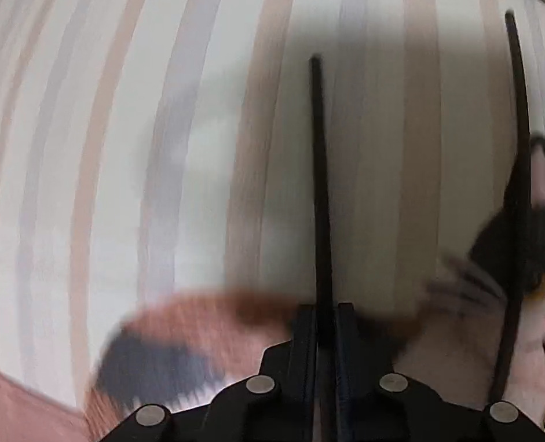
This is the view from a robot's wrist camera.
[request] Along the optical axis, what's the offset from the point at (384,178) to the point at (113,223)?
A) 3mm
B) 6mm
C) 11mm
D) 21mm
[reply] D) 21mm
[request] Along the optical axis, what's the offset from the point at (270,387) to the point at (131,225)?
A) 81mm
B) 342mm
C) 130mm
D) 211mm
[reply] A) 81mm
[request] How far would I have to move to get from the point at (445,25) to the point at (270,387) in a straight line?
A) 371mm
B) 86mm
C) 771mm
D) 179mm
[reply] D) 179mm
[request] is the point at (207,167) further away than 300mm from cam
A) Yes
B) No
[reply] B) No
